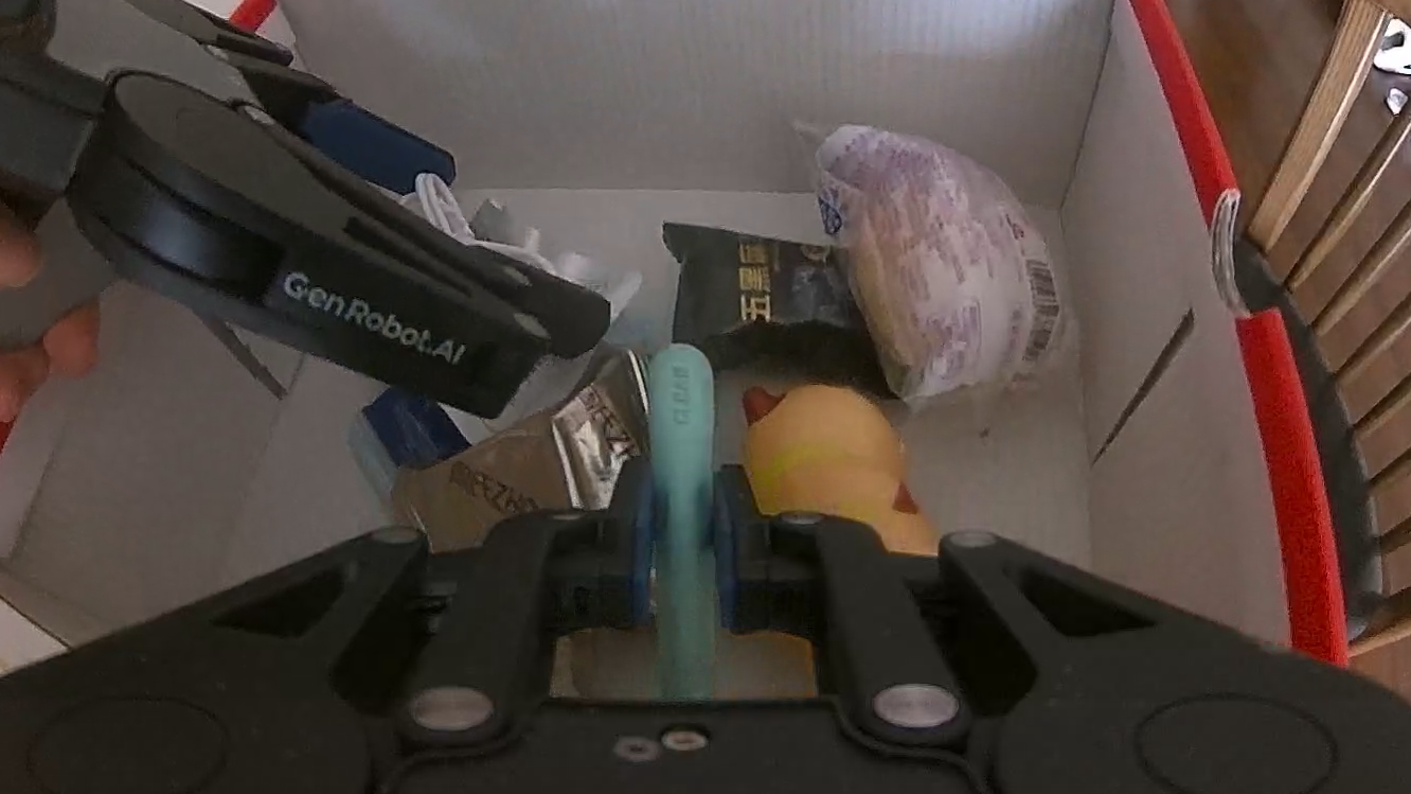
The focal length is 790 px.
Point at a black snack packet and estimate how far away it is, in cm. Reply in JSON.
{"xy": [758, 301], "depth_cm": 20.8}
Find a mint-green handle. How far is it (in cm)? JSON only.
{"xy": [682, 383], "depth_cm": 13.8}
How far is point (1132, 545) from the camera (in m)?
0.16
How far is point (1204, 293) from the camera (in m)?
0.13
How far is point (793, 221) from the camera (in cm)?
26.7
